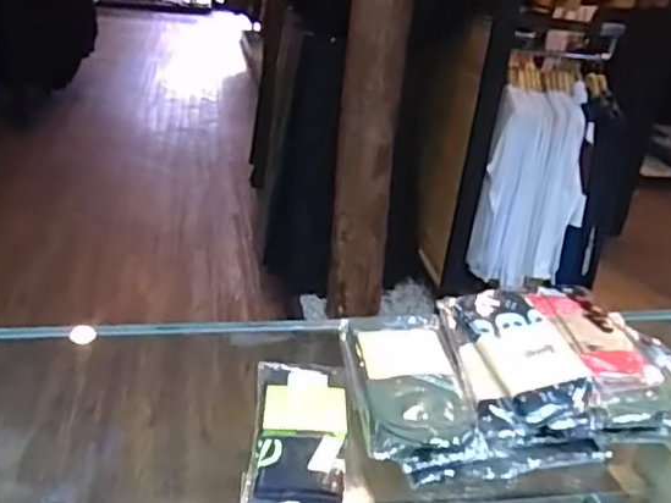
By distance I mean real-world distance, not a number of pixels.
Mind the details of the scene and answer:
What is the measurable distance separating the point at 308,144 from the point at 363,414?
85.89 inches

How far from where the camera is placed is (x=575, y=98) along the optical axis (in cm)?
259.1

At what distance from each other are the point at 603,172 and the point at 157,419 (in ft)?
6.213

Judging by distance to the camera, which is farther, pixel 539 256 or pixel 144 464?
pixel 539 256

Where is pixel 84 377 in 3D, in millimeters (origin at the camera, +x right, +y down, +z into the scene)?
(-882, 445, 2402)

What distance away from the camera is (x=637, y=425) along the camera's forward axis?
2.262 feet

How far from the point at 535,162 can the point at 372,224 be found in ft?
2.108

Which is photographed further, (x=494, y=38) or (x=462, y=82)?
(x=462, y=82)

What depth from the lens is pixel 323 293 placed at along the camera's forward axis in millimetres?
2873

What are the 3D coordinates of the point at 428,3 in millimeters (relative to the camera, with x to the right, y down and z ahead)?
(350, -937, 2595)

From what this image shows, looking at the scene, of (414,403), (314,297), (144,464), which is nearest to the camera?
(414,403)

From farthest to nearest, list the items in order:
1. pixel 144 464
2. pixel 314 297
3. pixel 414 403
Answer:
1. pixel 314 297
2. pixel 144 464
3. pixel 414 403

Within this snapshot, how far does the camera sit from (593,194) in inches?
103.39

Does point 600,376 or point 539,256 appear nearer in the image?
point 600,376

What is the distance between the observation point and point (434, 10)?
2606 mm

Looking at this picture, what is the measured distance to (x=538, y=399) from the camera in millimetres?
645

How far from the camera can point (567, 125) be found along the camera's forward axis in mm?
2477

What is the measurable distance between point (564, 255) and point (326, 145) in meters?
1.030

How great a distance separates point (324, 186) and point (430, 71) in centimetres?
62.7

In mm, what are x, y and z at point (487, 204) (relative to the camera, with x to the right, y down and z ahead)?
(574, -178, 2613)

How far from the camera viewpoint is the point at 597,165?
2.590 meters

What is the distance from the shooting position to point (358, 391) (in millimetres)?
676

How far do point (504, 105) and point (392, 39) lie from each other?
20.03 inches
